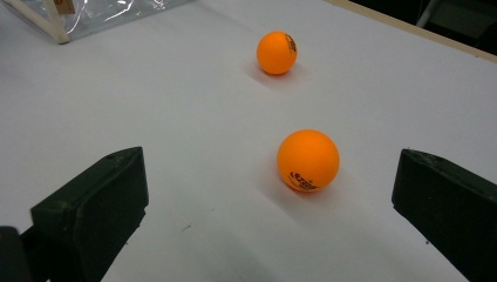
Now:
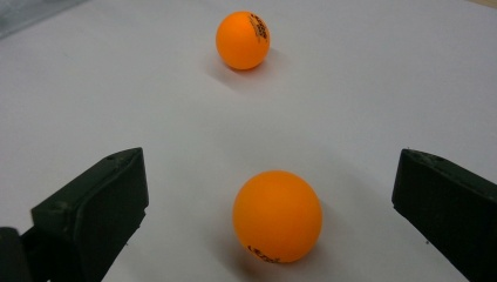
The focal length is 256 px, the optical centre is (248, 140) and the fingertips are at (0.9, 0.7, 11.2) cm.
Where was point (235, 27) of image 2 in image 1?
[273, 41]
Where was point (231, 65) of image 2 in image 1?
[266, 70]
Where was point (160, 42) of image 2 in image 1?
[208, 50]
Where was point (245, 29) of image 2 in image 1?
[281, 44]
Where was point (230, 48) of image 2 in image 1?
[267, 57]
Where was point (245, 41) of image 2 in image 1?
[280, 52]
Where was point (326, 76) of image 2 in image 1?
[338, 85]
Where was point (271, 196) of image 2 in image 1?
[307, 141]
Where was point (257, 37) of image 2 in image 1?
[289, 49]
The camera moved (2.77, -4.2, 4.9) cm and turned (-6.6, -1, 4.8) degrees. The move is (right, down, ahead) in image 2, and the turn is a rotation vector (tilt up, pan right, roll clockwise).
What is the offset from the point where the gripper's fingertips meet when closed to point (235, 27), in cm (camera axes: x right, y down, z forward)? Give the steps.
Match in image 1: (273, 41)
Lens distortion: small
Corrected for the turn = (273, 41) rotated by (6.6, 1, -4.8) degrees = (269, 3)
Parallax in x = 269 - 235 = 34 px
Pixels from centre = 269 - 248 = 21 px
Depth = (focal length × move right - pixels from centre × move ahead) / parallax = (256 × 2.77 - 21 × 4.9) / 34 = (709.12 - 102.9) / 34 = 606.22 / 34 = 17.8 cm
Right of the camera = (x - centre x) × depth / focal length = (235 - 248) × 17.8 / 256 = -0.9 cm
Down from the camera = (y - centre y) × depth / focal length = (27 - 140) × 17.8 / 256 = -7.9 cm
Offset = (right, down, depth) - fingertips = (-0.9, -7.9, 17.8) - (0.9, 0.7, 11.2) = (-1.8, -8.6, 6.6) cm
Is that point where the fingertips would close? no
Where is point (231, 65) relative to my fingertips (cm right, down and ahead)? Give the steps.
Match in image 1: (266, 70)
Lens distortion: small
Corrected for the turn = (266, 70) rotated by (6.6, 1, -4.8) degrees = (264, 36)
Parallax in x = 264 - 231 = 33 px
Pixels from centre = 264 - 248 = 16 px
Depth = (focal length × move right - pixels from centre × move ahead) / parallax = (256 × 2.77 - 16 × 4.9) / 33 = (709.12 - 78.4) / 33 = 630.72 / 33 = 19.1 cm
Right of the camera = (x - centre x) × depth / focal length = (231 - 248) × 19.1 / 256 = -1.3 cm
Down from the camera = (y - centre y) × depth / focal length = (65 - 140) × 19.1 / 256 = -5.6 cm
Offset = (right, down, depth) - fingertips = (-1.3, -5.6, 19.1) - (0.9, 0.7, 11.2) = (-2.2, -6.3, 7.9) cm
Is that point where the fingertips would close? no
